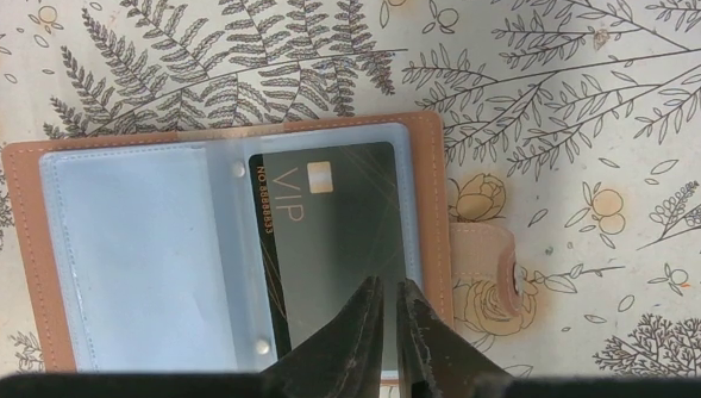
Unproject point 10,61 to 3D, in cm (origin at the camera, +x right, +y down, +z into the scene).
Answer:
(-14.0, -5.6, 22.6)

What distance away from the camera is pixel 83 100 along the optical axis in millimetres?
220

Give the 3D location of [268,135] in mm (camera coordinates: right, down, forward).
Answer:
(-29, -23, 192)

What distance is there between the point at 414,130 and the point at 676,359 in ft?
0.42

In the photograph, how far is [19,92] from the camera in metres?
0.23

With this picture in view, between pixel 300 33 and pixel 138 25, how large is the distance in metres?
0.07

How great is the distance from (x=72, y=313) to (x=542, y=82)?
7.44 inches

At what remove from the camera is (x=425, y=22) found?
18.3 centimetres

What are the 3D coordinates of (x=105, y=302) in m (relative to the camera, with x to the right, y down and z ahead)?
(-0.090, 0.038, 0.195)

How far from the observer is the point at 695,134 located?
16.5 cm

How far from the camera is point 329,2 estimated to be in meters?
0.19

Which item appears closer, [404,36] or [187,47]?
[404,36]

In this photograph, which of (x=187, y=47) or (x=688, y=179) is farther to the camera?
(x=187, y=47)

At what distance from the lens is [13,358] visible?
249 millimetres

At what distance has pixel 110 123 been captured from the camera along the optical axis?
219mm

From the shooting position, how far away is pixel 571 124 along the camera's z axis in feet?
0.57

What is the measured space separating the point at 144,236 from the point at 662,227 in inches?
7.31

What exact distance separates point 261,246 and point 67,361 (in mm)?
86

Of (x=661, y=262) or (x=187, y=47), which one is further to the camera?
(x=187, y=47)

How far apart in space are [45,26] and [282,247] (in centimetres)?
13.3

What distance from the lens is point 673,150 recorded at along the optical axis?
0.549 feet
